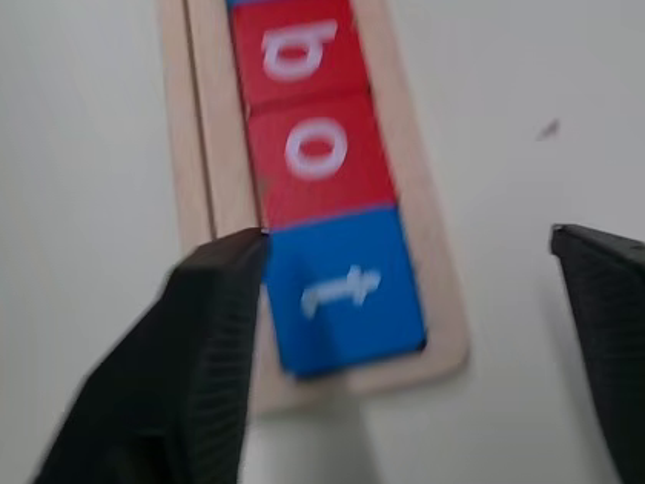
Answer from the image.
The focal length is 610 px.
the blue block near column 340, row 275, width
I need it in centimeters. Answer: about 3 centimetres
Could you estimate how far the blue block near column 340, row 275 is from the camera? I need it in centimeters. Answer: about 13 centimetres
